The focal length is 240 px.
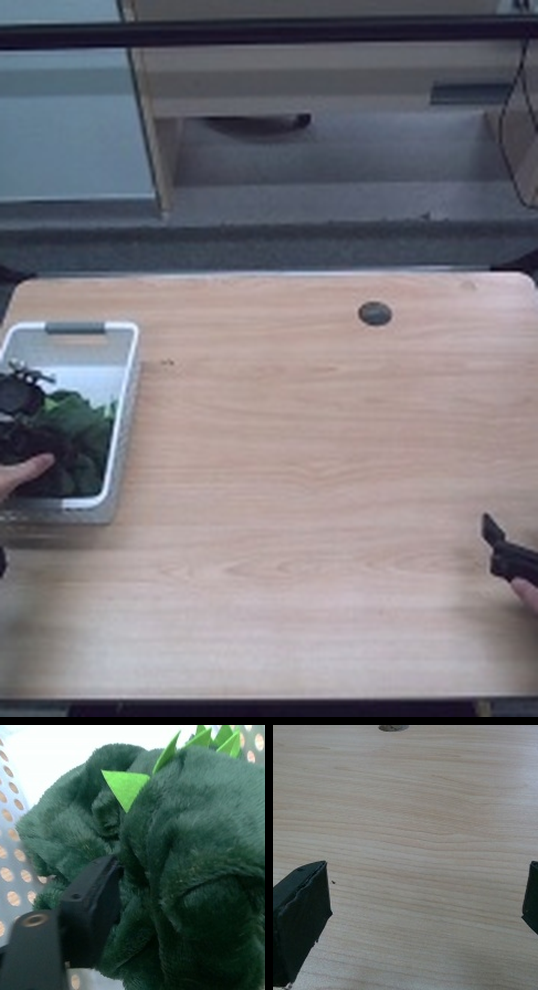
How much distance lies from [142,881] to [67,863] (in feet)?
0.181

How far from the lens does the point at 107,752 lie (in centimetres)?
13.4

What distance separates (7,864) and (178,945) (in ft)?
0.361

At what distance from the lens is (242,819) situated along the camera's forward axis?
2.63 inches

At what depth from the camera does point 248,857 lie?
6.1 centimetres

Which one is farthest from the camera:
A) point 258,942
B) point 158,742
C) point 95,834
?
point 158,742

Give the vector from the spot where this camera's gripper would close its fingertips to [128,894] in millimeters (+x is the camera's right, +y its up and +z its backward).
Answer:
(-26, -11, -11)

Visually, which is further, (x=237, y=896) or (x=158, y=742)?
(x=158, y=742)

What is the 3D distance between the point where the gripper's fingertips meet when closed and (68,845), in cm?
6.5

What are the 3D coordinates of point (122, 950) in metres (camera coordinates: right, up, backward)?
(-0.005, -0.047, -0.123)

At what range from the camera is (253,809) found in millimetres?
70

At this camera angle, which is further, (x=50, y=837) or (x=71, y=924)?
(x=50, y=837)

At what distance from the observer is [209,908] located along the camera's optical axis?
0.068 meters

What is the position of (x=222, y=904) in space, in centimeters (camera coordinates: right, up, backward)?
(2.6, -1.4, -6.7)

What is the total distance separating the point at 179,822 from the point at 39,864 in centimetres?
10.5

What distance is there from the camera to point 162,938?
0.239ft

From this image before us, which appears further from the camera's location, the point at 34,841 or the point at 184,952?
the point at 34,841

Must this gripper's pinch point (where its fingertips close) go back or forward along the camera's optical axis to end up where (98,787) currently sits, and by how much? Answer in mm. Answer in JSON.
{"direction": "forward", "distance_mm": 23}

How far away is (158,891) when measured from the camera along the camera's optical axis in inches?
2.85

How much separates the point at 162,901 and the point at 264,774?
5.0cm

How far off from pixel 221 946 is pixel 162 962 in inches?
0.97

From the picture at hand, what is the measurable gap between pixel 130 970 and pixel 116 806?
0.086 metres

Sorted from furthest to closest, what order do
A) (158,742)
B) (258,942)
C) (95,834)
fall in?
(158,742) → (95,834) → (258,942)

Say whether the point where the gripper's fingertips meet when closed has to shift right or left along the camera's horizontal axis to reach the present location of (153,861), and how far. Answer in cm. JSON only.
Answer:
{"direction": "left", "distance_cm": 1.8}

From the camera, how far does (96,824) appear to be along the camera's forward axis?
129 millimetres

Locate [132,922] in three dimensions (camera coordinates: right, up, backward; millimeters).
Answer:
(1, -32, -120)

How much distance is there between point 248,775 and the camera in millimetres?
67
